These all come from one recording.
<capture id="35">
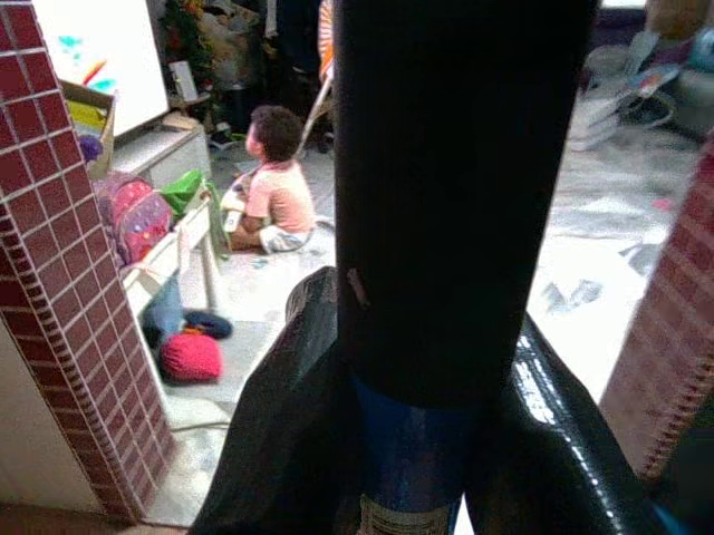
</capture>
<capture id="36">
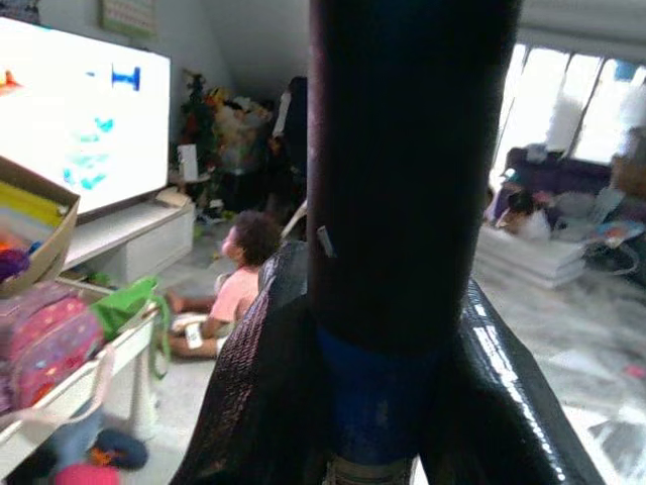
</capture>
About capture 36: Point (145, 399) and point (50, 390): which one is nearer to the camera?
The closer one is point (50, 390).

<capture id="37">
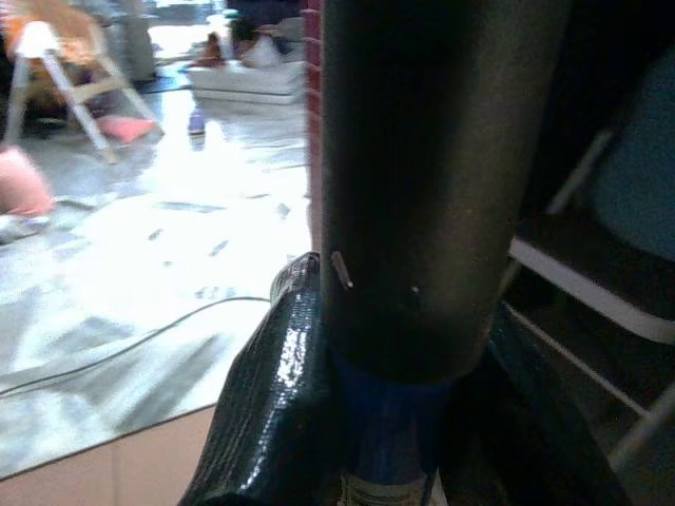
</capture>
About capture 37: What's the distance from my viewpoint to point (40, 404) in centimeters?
Maybe 105.0cm.

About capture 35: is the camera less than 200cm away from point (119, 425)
yes

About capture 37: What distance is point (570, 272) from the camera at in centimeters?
Estimated at 80.3cm.

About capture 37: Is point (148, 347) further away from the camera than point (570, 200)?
yes

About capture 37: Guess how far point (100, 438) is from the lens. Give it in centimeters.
Somewhere near 97.8cm.

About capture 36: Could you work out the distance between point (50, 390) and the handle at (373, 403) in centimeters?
Approximately 88.7cm.

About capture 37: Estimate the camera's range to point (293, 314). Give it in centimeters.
I'd estimate 6.6cm.

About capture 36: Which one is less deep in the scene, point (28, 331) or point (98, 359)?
It's point (28, 331).

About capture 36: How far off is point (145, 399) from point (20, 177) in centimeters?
~63.3cm

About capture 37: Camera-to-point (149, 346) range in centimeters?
It's about 120.8cm away.

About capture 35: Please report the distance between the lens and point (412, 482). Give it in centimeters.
Estimated at 6.7cm.

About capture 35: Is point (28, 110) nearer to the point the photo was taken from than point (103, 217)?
yes

